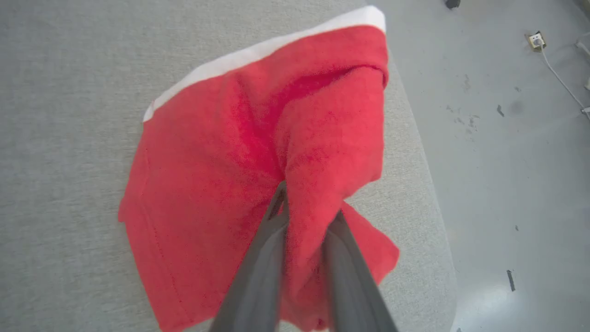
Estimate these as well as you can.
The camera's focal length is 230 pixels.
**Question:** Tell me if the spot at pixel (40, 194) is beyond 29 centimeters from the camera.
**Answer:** no

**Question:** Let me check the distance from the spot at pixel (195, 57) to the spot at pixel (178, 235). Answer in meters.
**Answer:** about 0.136 meters

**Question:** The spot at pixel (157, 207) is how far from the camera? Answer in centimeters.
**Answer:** about 13.3 centimeters

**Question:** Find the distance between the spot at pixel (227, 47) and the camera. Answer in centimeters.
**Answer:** about 19.2 centimeters

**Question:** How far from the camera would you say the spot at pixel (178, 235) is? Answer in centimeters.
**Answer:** about 13.0 centimeters

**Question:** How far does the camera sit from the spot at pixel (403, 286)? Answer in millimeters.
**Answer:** about 196 millimeters

